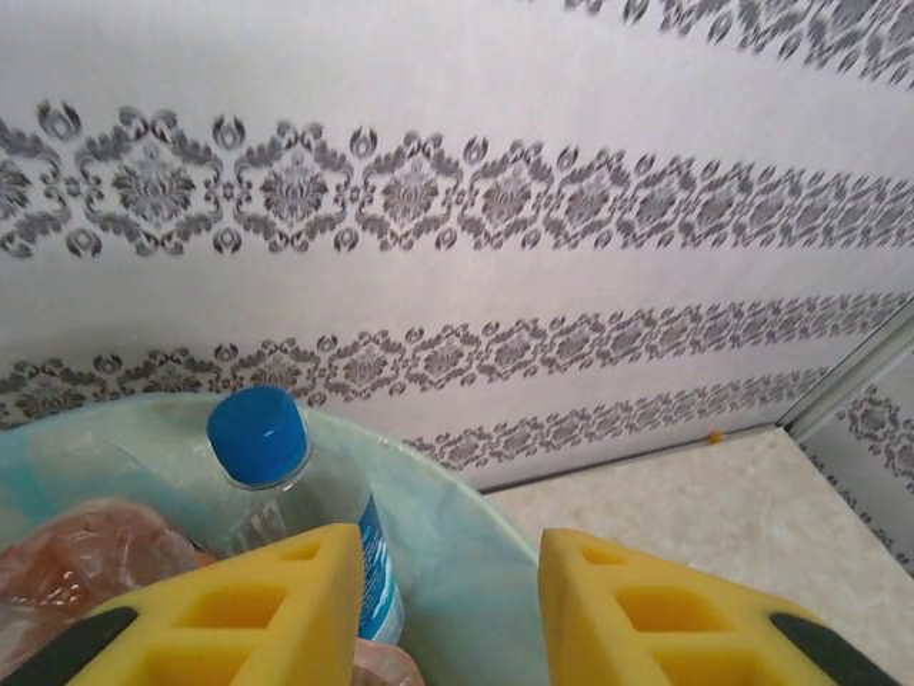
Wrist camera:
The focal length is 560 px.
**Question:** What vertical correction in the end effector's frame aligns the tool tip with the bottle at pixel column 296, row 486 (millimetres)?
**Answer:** 62 mm down

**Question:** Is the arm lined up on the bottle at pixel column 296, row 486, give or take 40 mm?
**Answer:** no

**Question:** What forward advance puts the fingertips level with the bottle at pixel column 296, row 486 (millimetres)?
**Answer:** 90 mm

